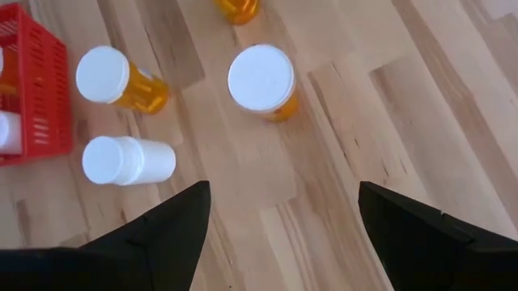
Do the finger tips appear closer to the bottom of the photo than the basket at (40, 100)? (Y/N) Y
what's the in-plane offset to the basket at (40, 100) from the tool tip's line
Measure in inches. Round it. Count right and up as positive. (-9, 0)
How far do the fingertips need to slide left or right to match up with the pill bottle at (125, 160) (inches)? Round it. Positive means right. -4
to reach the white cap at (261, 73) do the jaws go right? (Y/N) N
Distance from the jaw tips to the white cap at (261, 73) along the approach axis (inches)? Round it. 3
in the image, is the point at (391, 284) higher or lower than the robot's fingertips lower
